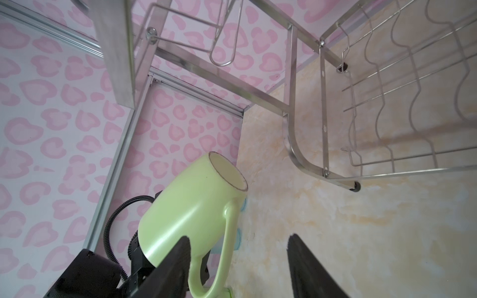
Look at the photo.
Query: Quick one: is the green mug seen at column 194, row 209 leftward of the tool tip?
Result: yes
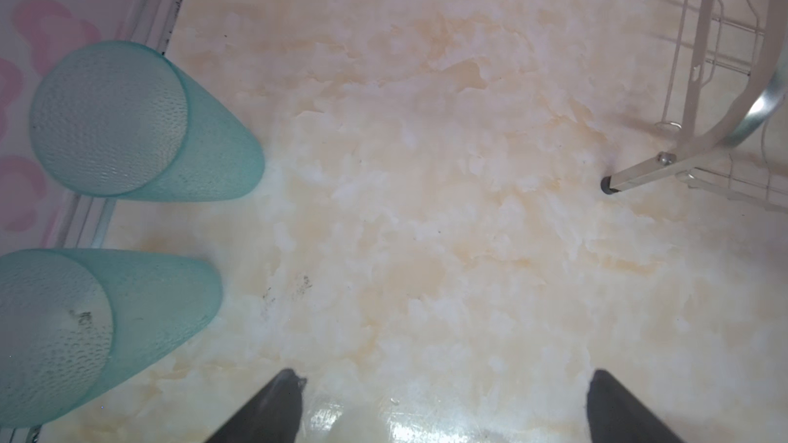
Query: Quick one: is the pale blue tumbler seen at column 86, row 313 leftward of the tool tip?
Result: yes
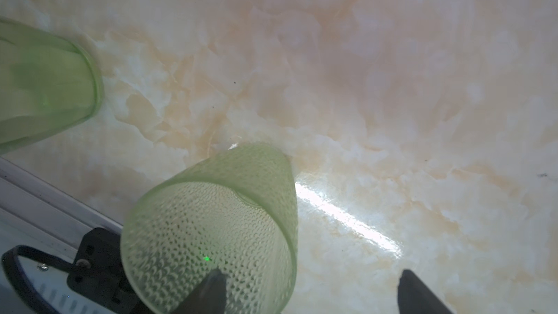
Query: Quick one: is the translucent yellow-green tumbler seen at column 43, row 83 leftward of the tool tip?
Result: yes
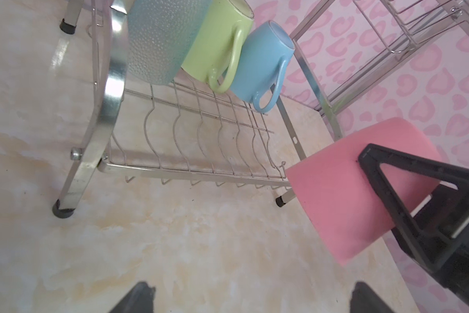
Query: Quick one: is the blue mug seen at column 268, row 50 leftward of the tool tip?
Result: no
